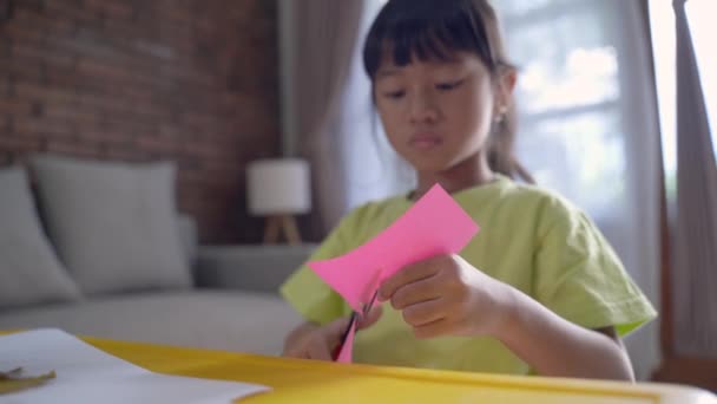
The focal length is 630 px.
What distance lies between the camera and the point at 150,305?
1798 mm

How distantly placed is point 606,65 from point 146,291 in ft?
6.26

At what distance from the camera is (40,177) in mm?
2172

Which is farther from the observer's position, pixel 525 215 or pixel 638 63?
pixel 638 63

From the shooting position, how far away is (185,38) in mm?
3127

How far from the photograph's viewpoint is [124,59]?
281 centimetres

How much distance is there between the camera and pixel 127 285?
218cm

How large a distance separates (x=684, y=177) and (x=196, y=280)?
72.9 inches

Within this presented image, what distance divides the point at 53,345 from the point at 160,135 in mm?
2570

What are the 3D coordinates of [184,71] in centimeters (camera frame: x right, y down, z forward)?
(-86, -64, 311)

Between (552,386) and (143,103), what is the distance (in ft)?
9.28

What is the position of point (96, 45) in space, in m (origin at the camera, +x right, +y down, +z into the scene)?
(-1.12, -0.67, 2.70)

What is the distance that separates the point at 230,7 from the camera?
343 cm

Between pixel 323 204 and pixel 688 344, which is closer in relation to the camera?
pixel 688 344

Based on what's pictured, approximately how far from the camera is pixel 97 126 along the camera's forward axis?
269cm

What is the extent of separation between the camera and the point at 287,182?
3.02 m

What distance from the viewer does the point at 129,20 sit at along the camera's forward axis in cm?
285

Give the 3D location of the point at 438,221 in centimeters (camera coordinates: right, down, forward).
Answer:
(5, 1, 39)

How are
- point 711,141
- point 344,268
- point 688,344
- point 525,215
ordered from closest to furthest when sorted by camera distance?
point 344,268
point 525,215
point 711,141
point 688,344

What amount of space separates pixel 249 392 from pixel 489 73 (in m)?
0.56

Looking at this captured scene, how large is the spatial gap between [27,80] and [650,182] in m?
2.38

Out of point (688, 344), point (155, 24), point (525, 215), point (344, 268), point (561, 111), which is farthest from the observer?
point (155, 24)

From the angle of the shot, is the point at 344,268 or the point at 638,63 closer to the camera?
the point at 344,268
